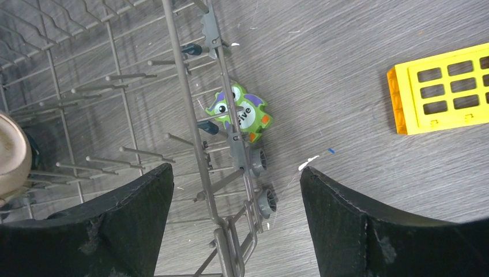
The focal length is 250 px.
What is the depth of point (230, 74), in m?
0.301
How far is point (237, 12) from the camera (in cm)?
29.4
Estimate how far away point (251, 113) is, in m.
0.277
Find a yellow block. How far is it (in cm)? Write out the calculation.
Location: (439, 83)
Endpoints: (437, 55), (450, 128)
Size in the image = √((450 − 437)² + (128 − 55)²) = 74 px
Real size ≈ 6.3 cm
Distance = focal length × real size ÷ size in the image = 250 × 6.3 ÷ 74 = 21.3 cm
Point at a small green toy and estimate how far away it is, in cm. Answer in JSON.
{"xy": [255, 119], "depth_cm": 27.6}
